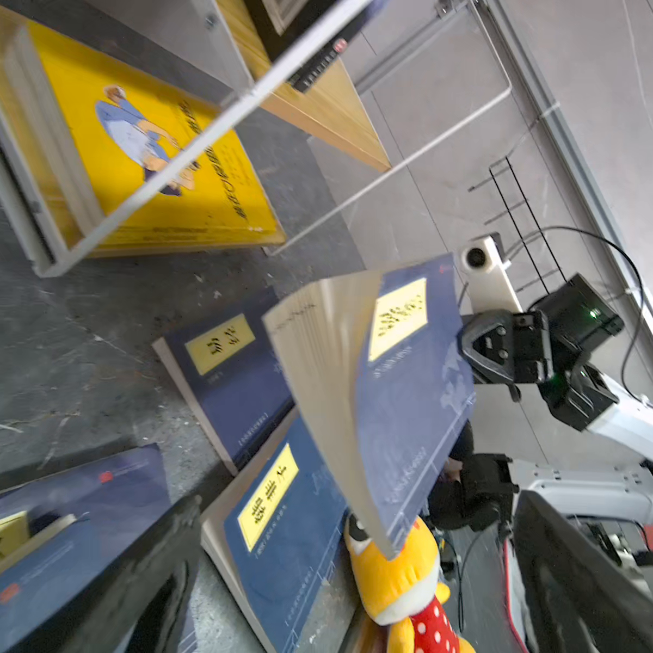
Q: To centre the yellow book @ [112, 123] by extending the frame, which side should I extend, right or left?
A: Left.
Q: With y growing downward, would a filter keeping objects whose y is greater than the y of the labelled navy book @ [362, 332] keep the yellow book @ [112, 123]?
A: No.
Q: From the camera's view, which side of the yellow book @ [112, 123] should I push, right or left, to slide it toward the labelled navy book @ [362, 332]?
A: Left.
